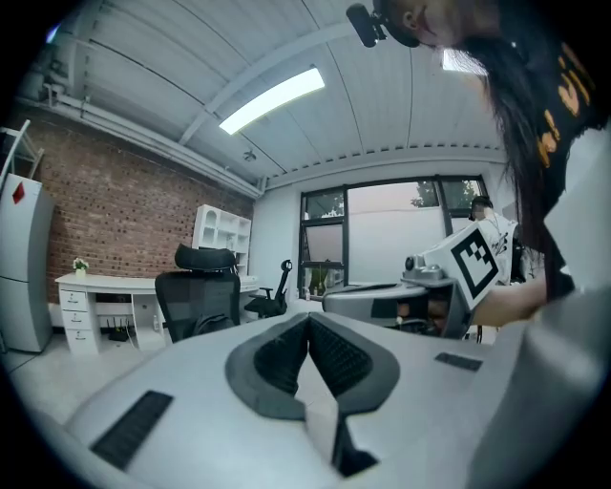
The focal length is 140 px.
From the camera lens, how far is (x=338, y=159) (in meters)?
2.238

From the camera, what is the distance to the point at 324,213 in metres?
2.716

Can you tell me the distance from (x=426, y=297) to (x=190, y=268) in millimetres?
878

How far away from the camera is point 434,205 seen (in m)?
1.869

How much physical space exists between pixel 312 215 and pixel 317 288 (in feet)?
4.678

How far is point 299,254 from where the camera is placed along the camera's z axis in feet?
9.068

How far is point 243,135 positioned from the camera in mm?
1689

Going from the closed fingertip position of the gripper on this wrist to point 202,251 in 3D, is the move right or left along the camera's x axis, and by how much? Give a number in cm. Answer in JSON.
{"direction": "left", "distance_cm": 60.5}

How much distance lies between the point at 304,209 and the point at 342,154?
1272mm

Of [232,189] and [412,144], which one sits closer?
[412,144]

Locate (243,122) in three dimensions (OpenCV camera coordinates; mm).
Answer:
(-658, -1283, 1191)

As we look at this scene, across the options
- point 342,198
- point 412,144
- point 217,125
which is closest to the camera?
point 217,125

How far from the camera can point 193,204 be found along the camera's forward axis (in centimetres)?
193.5

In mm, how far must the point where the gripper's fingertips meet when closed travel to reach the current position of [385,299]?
63

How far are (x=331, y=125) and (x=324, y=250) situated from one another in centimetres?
201.6

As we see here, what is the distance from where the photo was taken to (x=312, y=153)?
2126 mm

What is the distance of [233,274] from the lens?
0.911 metres

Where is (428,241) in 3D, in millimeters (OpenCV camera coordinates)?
(1925, -37, 1871)

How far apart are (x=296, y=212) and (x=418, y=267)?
2.674 meters

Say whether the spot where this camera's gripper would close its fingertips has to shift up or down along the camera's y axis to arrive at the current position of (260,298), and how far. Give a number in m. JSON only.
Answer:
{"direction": "down", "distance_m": 0.746}

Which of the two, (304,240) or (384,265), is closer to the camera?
(384,265)

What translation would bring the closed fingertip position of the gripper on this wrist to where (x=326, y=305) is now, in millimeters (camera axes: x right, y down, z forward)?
(14, 10, 31)

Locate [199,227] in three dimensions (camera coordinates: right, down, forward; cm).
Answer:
(-158.6, -23.3, 184.7)

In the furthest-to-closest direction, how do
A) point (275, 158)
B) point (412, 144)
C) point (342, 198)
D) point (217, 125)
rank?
point (342, 198) → point (275, 158) → point (412, 144) → point (217, 125)

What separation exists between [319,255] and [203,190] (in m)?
2.387

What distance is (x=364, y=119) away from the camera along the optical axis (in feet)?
4.578
